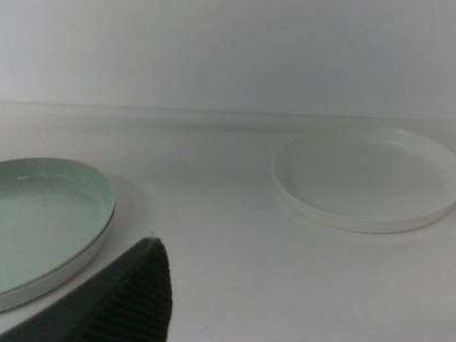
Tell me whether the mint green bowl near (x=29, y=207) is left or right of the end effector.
Left

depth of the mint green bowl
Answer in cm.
44.2 centimeters

